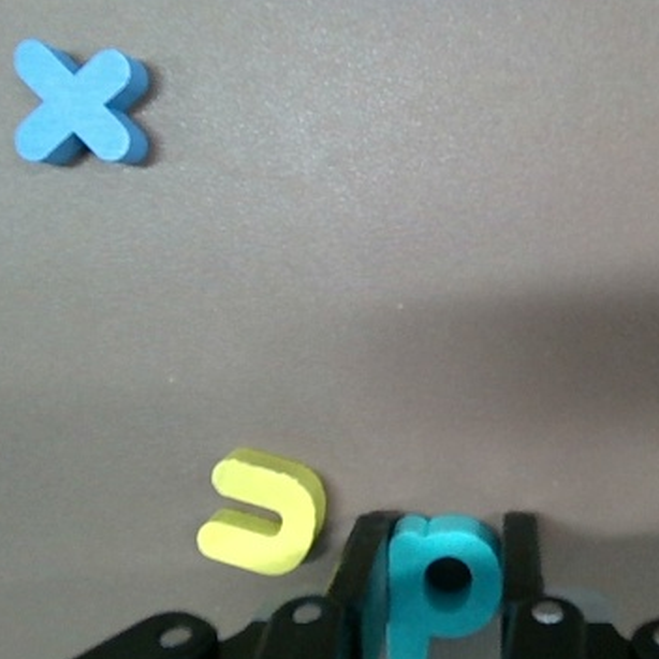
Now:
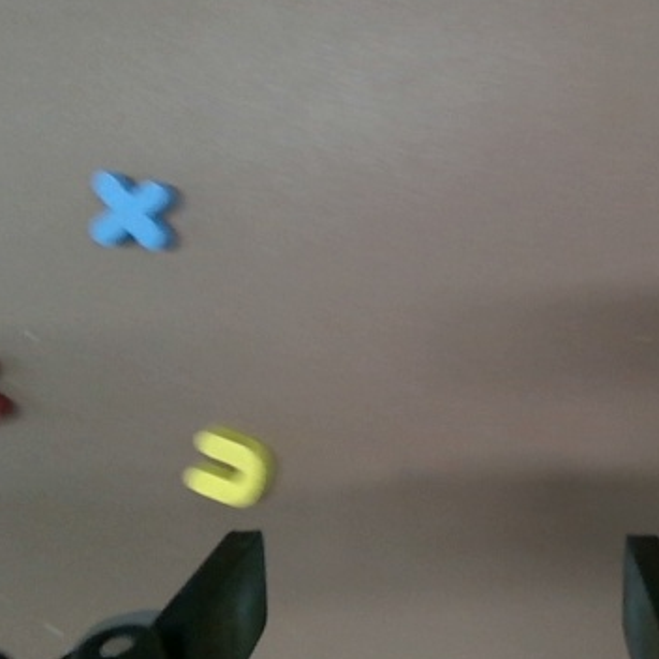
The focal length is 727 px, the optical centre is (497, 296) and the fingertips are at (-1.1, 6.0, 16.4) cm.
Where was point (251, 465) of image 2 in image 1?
[296, 505]
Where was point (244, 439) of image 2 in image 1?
[286, 465]
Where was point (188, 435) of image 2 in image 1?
[200, 467]
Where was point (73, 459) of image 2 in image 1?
[18, 523]
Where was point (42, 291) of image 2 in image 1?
out of view
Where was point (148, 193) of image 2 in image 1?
[106, 73]
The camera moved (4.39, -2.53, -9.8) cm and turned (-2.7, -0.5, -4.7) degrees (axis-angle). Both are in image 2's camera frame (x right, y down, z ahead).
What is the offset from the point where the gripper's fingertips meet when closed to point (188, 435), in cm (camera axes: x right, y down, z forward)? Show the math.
Match in image 1: (200, 467)
Lens distortion: small
Without the rotation = (200, 467) rotated by (2.7, 0.5, 4.7) degrees = (199, 406)
Shift in y = 406 - 435 = -29 px
Pixels from centre = 406 - 296 = 110 px
Depth = (focal length · move down - pixels from centre · move ahead) / shift = (727 · (-2.53) - 110 · (-9.8)) / (-29) = (-1839.31 - (-1078)) / (-29) = -761.31 / (-29) = 26.3 cm
Right of the camera = (x - centre x) · depth / focal length = (188 - 497) · 26.3 / 727 = -11.2 cm
Down from the camera = (y - centre y) · depth / focal length = (435 - 296) · 26.3 / 727 = 5.0 cm
Offset = (right, down, depth) - fingertips = (-11.2, 5.0, 26.3) - (-1.1, 6.0, 16.4) = (-10.1, -1.0, 9.9) cm
Between the fingers? no
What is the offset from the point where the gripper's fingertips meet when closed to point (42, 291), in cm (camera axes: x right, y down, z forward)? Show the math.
Match in image 1: out of view, so can't triangulate
Estimated depth ≈ 25.4 cm
Right of the camera ≈ -16.1 cm
Down from the camera ≈ -0.2 cm
Offset = (right, down, depth) - fingertips = (-16.1, -0.2, 25.4) - (-1.1, 6.0, 16.4) = (-15.0, -6.2, 9.0) cm
Between the fingers? no
